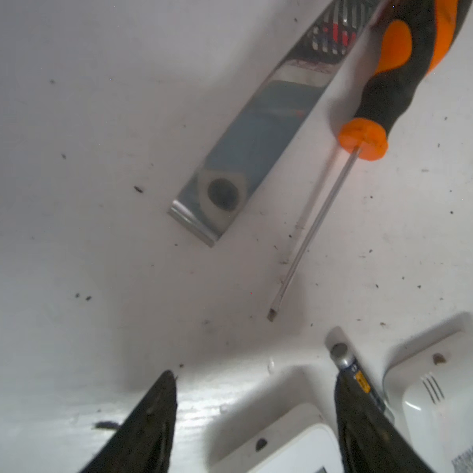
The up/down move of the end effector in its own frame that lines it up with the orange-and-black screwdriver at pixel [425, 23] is 10.7 cm up.
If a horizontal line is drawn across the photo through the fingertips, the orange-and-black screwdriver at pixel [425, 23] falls above it.
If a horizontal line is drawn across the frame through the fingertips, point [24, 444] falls below it.
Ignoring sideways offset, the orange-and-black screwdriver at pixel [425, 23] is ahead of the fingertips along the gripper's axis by 5.5 cm.
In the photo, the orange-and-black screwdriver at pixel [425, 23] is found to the right of the gripper.
